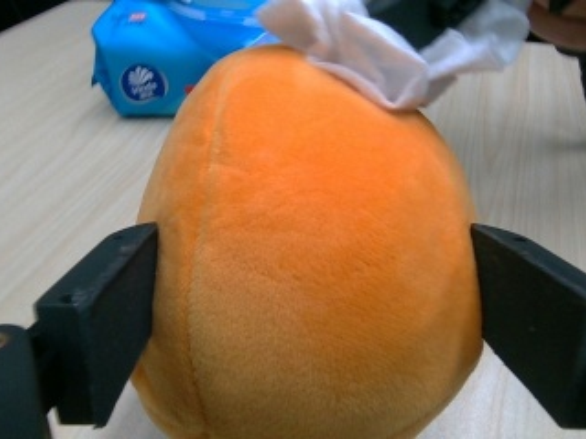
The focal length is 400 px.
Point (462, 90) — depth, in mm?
326 mm
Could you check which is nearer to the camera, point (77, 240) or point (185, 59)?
point (77, 240)
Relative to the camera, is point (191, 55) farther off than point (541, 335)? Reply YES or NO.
YES
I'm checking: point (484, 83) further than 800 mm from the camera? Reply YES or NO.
NO
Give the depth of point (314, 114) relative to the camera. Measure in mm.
88 mm
